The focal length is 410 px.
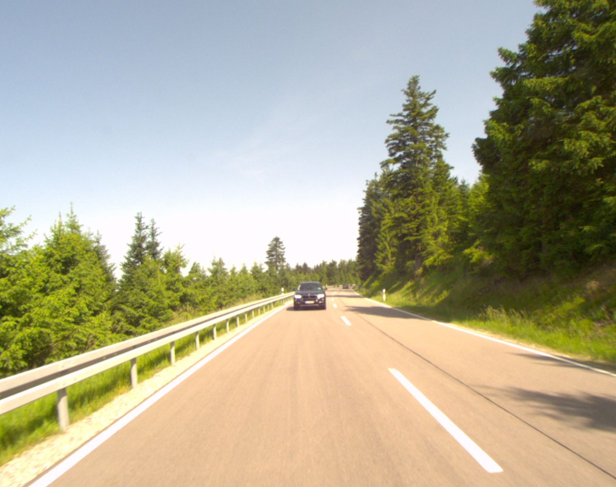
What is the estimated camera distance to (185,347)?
1020 centimetres

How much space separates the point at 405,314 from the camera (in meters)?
21.1

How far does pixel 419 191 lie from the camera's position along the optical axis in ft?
138

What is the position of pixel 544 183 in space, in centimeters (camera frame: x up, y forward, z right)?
(202, 1466, 821)

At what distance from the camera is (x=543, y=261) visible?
1649cm

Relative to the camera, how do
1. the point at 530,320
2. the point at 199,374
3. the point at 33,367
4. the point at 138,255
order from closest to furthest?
the point at 199,374 → the point at 33,367 → the point at 530,320 → the point at 138,255

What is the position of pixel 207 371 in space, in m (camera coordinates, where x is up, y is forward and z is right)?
(-2.55, 7.88, -2.01)

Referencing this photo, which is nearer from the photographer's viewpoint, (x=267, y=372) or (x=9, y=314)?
(x=267, y=372)

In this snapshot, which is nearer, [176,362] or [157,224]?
[176,362]

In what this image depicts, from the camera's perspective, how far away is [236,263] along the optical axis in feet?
251

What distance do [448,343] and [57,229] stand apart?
881 inches

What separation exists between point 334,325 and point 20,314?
10194mm

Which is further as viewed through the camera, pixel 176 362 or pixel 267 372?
pixel 176 362

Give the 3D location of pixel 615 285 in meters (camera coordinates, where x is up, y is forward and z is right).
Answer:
(-1.31, 12.39, 9.26)

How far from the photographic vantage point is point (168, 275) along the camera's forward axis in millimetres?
30111

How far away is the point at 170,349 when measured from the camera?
818cm

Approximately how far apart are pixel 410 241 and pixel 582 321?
101ft

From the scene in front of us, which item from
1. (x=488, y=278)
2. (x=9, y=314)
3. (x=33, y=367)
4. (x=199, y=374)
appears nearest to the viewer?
(x=199, y=374)

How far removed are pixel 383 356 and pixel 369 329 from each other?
5.09m

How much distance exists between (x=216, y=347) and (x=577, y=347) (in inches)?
359

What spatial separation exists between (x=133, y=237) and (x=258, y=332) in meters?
24.7

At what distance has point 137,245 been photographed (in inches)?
1340

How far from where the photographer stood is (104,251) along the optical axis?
125ft
